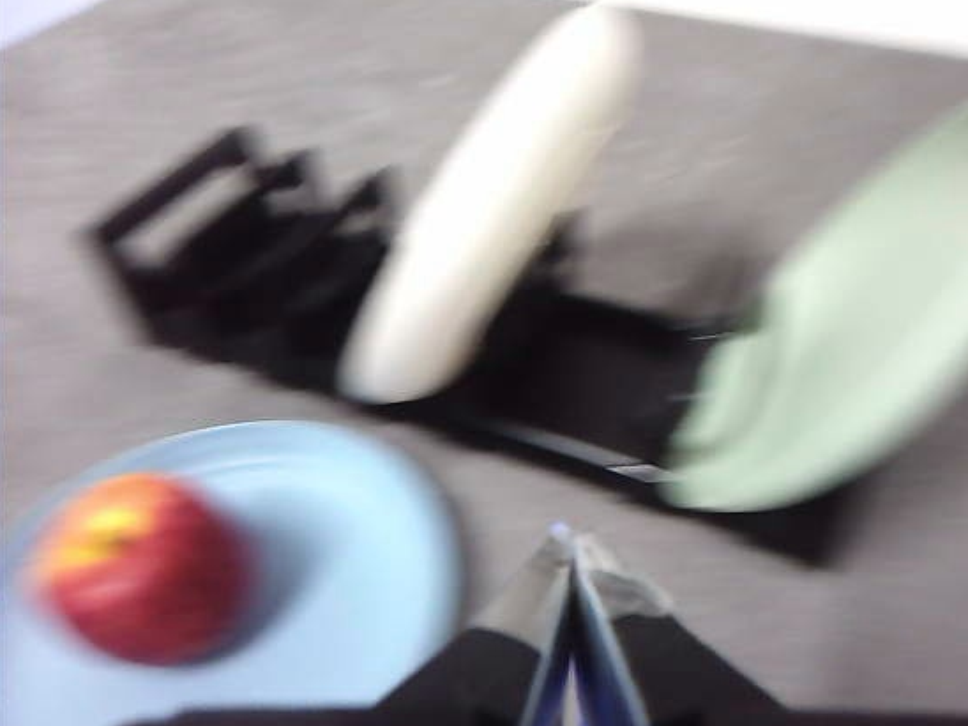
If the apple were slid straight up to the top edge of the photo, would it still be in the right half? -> no
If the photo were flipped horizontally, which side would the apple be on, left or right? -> right
